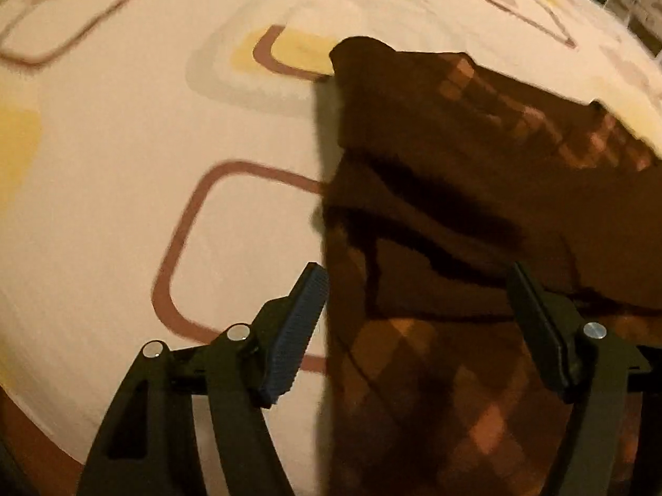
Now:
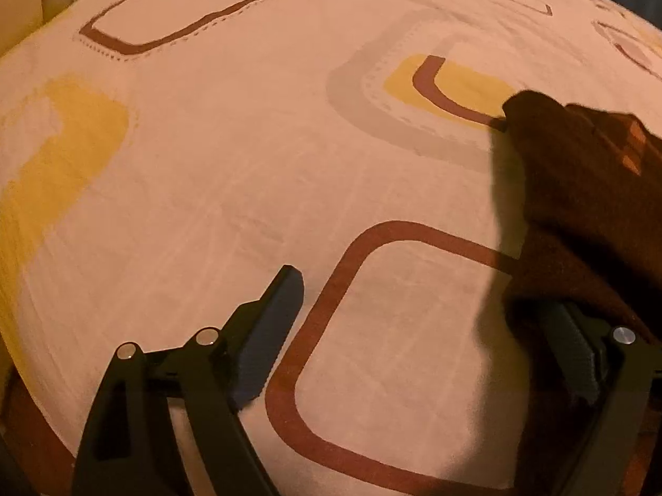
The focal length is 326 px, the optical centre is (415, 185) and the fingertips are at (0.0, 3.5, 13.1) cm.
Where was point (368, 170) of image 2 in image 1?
[212, 129]
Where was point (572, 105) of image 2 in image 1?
[398, 50]
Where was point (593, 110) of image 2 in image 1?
[419, 52]
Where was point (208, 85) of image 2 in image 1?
[97, 84]
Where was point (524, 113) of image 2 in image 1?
[346, 59]
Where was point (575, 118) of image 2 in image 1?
[396, 60]
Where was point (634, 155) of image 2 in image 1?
[454, 88]
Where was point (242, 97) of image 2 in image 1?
[121, 90]
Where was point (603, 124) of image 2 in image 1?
[426, 63]
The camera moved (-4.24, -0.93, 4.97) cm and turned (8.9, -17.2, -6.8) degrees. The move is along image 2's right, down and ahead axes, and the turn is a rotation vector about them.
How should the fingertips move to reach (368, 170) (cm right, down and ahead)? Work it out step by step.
Match in image 1: (212, 129)
Lens distortion: too large to triangulate
Depth by eye ≈ 14.7 cm
Right of the camera = (x - centre x) × depth / focal length = (368 - 415) × 14.7 / 326 = -2.1 cm
Down from the camera = (y - centre y) × depth / focal length = (170 - 185) × 14.7 / 326 = -0.7 cm
From the fingertips = (right, down, depth) - fingertips = (-2.1, -0.7, 14.7) - (0.0, 3.5, 13.1) = (-2.1, -4.2, 1.6) cm
Between the fingers? no
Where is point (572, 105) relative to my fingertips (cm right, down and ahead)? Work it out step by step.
Match in image 1: (398, 50)
Lens distortion: too large to triangulate
Depth by eye ≈ 22.1 cm
Right of the camera ≈ 11.9 cm
Down from the camera ≈ -6.1 cm
From the fingertips = (right, down, depth) - fingertips = (11.9, -6.1, 22.1) - (0.0, 3.5, 13.1) = (11.9, -9.6, 9.0) cm
Between the fingers? no
